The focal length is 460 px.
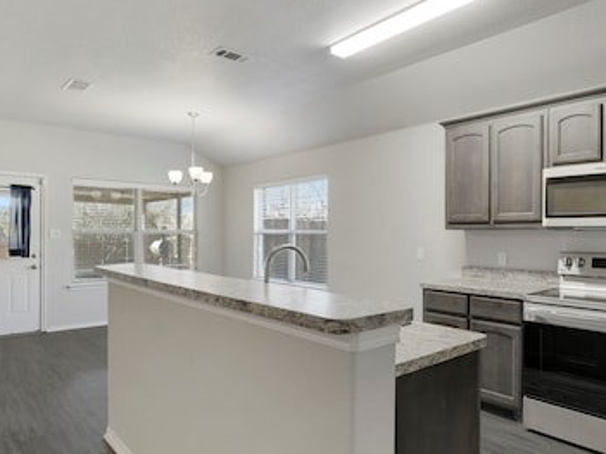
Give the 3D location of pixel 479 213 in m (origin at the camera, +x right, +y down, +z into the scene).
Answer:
(1.50, -0.12, 3.70)

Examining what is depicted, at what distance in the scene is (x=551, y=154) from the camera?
3181 millimetres

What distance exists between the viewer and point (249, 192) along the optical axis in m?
7.50

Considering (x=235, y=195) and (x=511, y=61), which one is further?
(x=235, y=195)

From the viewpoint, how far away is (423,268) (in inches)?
180

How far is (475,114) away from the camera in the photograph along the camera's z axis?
3.72m

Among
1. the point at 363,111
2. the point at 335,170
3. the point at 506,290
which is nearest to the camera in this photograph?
the point at 506,290

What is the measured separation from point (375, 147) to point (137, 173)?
3.99 metres

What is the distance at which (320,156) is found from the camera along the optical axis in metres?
5.99

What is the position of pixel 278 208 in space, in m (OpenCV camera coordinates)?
(-0.31, -0.29, 7.01)

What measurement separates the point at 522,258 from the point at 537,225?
0.51 m

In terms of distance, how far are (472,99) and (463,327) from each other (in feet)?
6.46

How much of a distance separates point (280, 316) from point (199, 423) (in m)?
0.97

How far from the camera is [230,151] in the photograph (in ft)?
24.3

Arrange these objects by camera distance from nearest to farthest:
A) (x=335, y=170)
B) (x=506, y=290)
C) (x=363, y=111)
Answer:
(x=506, y=290)
(x=363, y=111)
(x=335, y=170)

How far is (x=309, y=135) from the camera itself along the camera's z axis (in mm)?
5813

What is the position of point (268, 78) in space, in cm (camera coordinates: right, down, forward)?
(-29, -139, 436)

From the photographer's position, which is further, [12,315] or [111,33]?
[12,315]

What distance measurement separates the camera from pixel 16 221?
651cm

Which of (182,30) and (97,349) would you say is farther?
(97,349)

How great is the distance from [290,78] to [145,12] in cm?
147

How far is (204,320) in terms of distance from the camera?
202 cm

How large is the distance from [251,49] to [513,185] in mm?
2331
